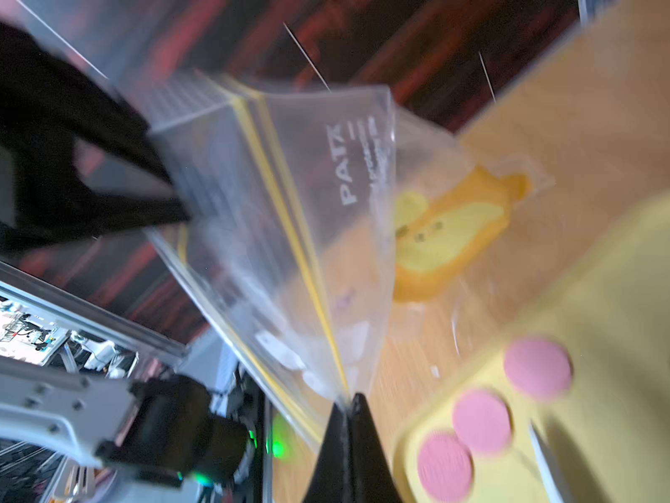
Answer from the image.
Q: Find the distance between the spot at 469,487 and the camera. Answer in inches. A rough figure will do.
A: 8 inches.
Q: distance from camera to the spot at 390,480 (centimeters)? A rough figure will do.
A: 6 centimeters.
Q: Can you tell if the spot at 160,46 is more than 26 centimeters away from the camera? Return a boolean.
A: True
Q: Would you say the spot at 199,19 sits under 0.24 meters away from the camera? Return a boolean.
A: False
